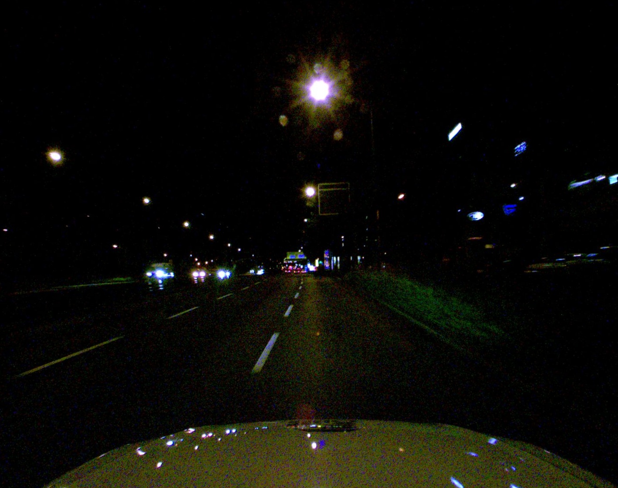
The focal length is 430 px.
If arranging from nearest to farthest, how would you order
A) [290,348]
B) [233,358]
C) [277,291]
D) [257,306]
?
[233,358]
[290,348]
[257,306]
[277,291]

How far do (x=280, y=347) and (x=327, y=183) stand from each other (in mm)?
26246

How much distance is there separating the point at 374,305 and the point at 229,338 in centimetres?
723

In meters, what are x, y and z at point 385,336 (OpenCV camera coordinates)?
(1.54, 1.83, 8.47)

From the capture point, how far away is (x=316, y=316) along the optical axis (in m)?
11.8

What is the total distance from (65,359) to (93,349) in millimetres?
677

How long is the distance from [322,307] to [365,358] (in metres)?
7.54

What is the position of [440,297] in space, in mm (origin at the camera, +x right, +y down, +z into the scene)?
(3079, 1251, 9977)

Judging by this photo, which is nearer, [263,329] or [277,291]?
[263,329]

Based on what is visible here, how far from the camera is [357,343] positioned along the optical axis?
25.6ft

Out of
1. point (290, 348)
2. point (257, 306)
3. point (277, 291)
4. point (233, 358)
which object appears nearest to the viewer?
point (233, 358)

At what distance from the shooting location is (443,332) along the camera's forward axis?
812 centimetres

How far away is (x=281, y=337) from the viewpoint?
8.59 m

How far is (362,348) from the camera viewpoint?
24.1 feet

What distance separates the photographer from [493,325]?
21.2 ft

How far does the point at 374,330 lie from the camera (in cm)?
917

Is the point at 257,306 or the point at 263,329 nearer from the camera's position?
the point at 263,329

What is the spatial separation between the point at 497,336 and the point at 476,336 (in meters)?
0.70

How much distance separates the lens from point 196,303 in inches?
622

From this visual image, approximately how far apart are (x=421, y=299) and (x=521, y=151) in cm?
505

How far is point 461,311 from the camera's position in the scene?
831 cm

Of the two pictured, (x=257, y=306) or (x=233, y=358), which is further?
(x=257, y=306)

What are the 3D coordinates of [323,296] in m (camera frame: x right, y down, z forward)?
(0.66, 2.27, 18.40)
